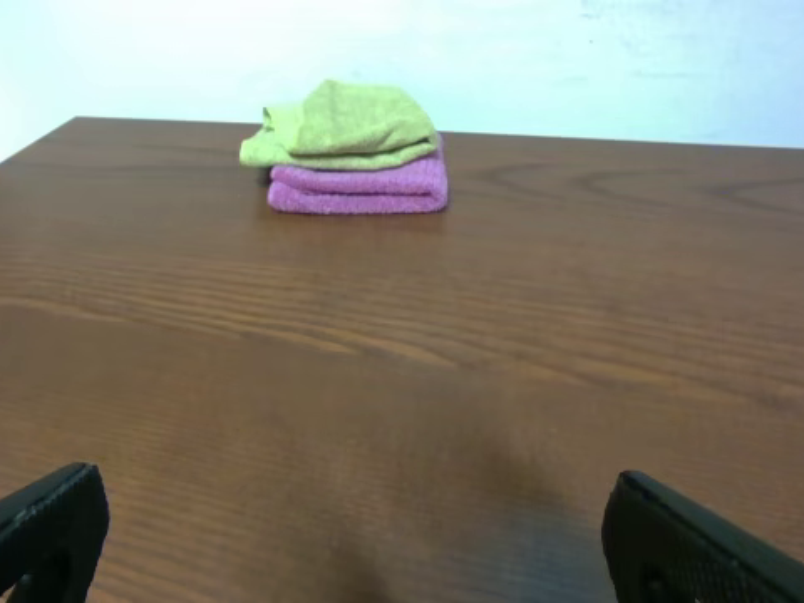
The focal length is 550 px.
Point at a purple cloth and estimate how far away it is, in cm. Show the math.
Pixel: (404, 190)
Opposite edges: (268, 198), (446, 178)
Apparent span = sqrt((446 - 268)^2 + (198 - 178)^2) = 179 px
True span ≈ 14.8 cm
Distance = focal length * true span / apparent span = 550 * 14.8 / 179 = 45.5 cm
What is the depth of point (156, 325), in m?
0.36
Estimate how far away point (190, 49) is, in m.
0.62
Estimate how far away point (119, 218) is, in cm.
47.9
